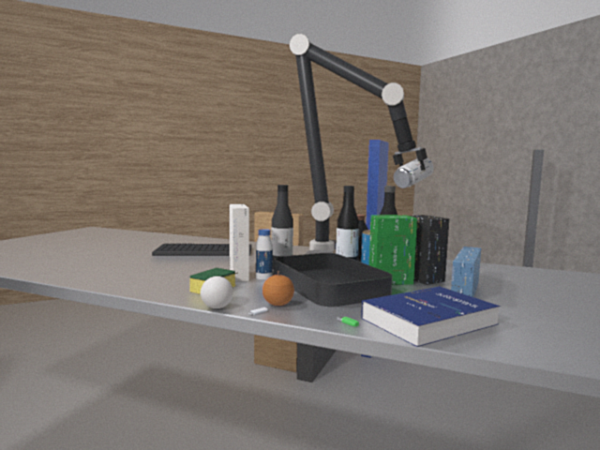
true distance the point at (338, 370) to the tray located at (334, 274):
162.8 cm
depth at the box located at (430, 249):
101.4 cm
the book located at (429, 314) depth from viewpoint:
71.6 cm
range the point at (430, 259) to the box located at (430, 249):
2.3 cm
more remote of the point at (314, 257) and the ball located at (217, 292):
the point at (314, 257)
camera-nearest of the point at (214, 254) and the point at (430, 259):
the point at (430, 259)
the tray located at (334, 274) distance from lens:
110.0 cm
the point at (338, 370) depth estimate:
253.6 cm
